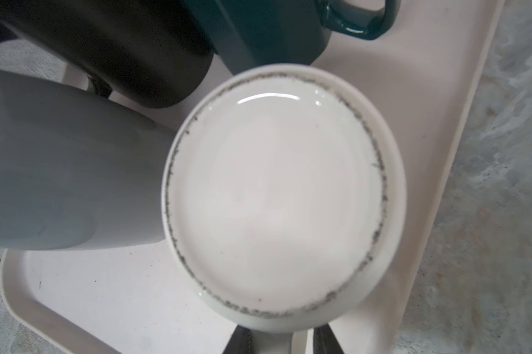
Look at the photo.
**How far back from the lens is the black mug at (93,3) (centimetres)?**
10.9 cm

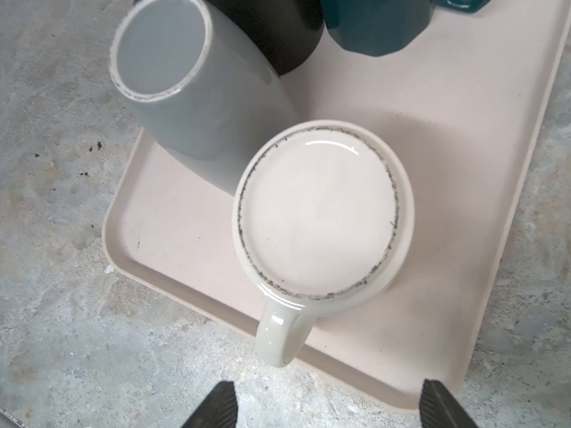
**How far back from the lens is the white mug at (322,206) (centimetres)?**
13.4 cm

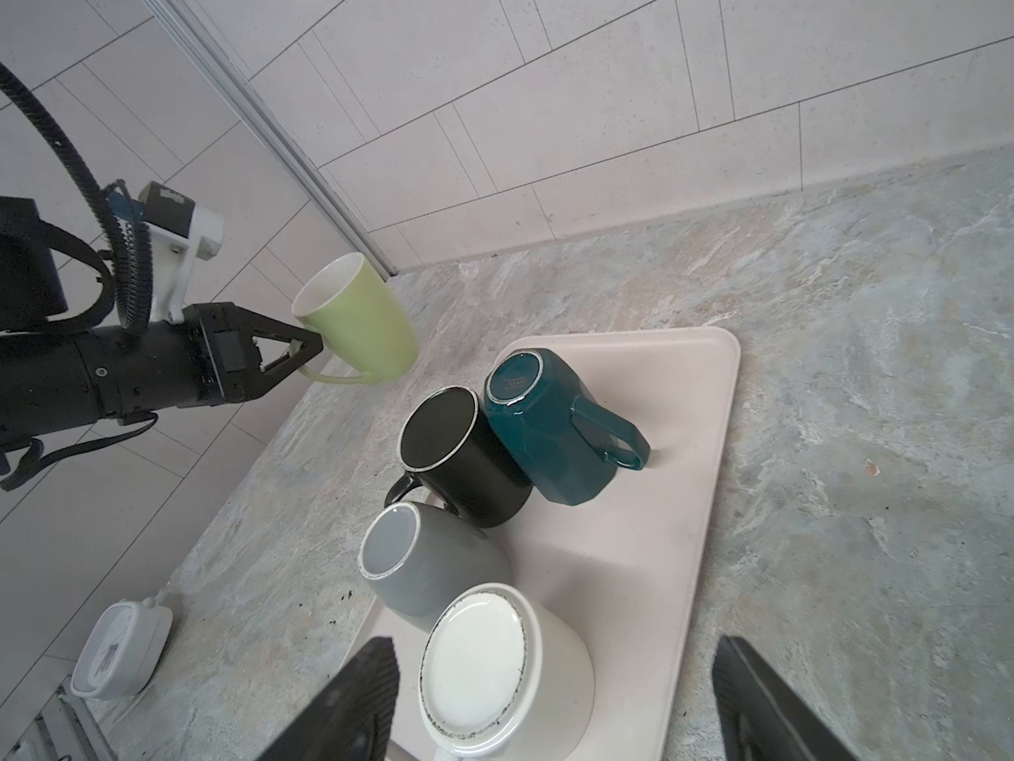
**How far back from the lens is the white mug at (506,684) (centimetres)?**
23.3 cm

